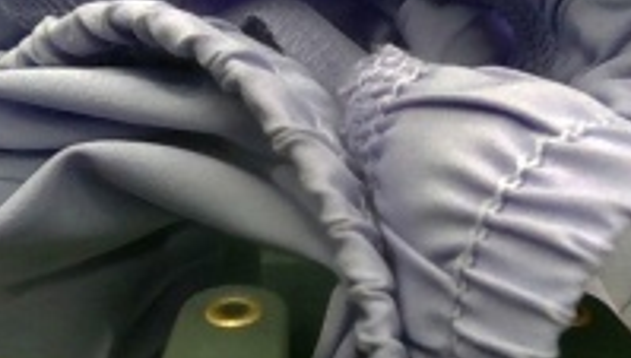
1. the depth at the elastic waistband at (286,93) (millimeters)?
Around 78 mm
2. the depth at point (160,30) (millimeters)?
Around 78 mm
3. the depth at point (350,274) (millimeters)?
Around 71 mm
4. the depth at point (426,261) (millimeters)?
Around 69 mm
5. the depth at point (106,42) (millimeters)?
Around 82 mm
